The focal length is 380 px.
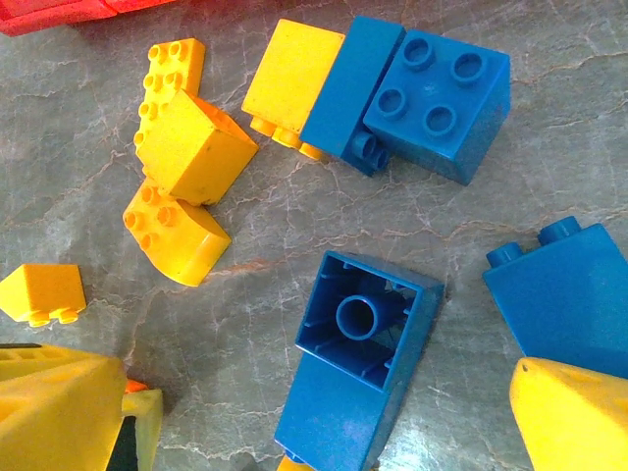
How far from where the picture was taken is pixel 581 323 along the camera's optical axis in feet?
0.311

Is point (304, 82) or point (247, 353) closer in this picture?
point (304, 82)

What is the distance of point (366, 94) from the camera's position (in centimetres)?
12.9

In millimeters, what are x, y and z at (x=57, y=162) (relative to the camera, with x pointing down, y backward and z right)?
(-49, -266, -182)

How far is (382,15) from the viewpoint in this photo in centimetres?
16.3

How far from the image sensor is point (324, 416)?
0.412 ft

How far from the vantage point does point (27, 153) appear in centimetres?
28.5

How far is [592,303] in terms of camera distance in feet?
0.309

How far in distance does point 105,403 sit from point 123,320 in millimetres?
150

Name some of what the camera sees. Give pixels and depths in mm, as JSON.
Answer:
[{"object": "upturned blue brick", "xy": [359, 334], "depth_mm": 116}]

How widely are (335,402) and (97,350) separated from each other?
0.566 ft

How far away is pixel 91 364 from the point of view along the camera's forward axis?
8.4 cm

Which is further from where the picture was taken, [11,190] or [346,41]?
[11,190]

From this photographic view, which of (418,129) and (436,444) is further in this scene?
(436,444)

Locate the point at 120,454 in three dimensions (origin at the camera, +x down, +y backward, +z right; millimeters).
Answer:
(90, -154, -80)

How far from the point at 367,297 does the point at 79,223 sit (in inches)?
8.56

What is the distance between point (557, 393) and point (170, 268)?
161 millimetres

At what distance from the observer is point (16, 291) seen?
216mm
